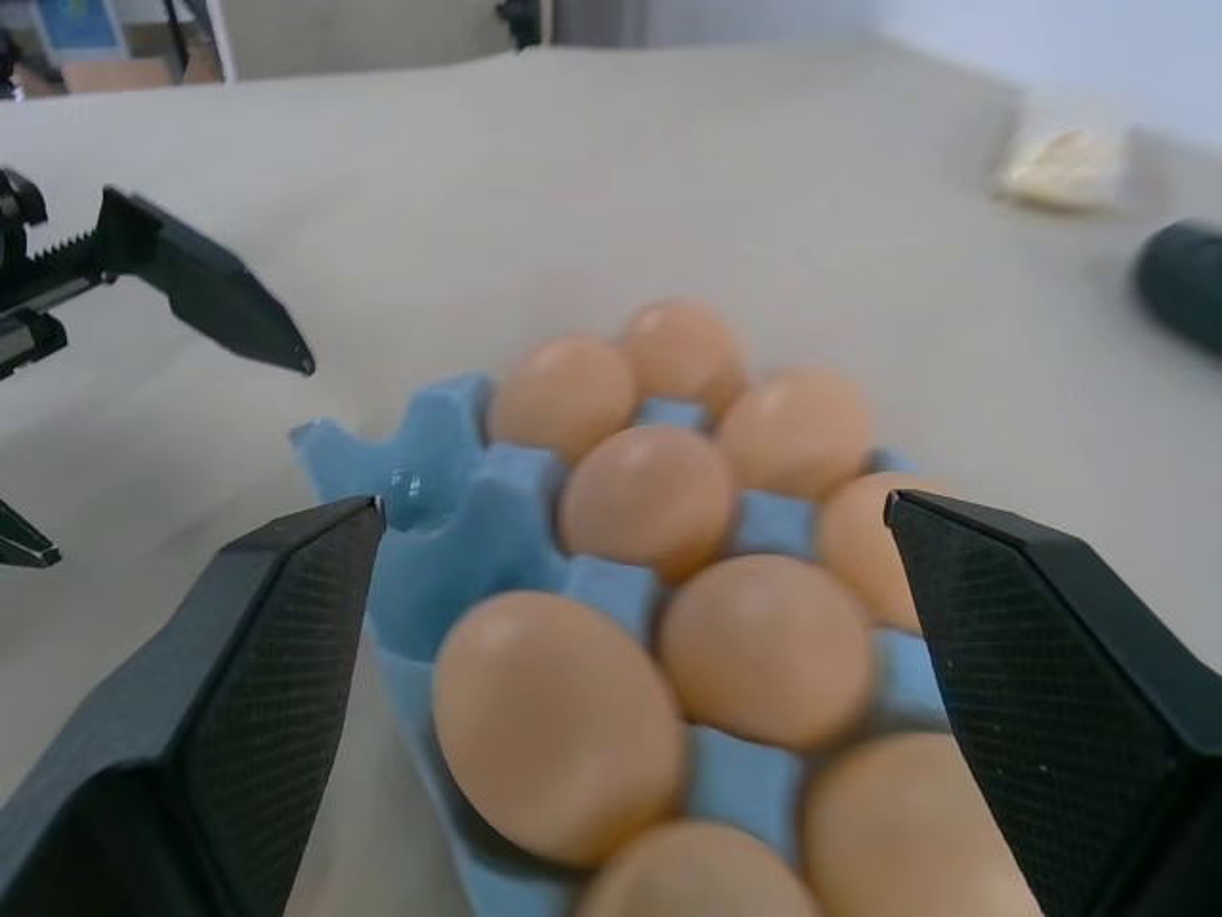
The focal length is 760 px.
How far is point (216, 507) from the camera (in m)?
0.233
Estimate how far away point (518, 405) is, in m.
0.206
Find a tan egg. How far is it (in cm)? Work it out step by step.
Position in the image: (766, 648)
Endpoints: (659, 652), (871, 652)
Size in the image = 871 - 659 = 212 px
Real size: about 4.2 cm
Depth = focal length * real size / size in the image = 760 * 4.2 / 212 = 15.1 cm
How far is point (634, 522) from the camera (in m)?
0.172
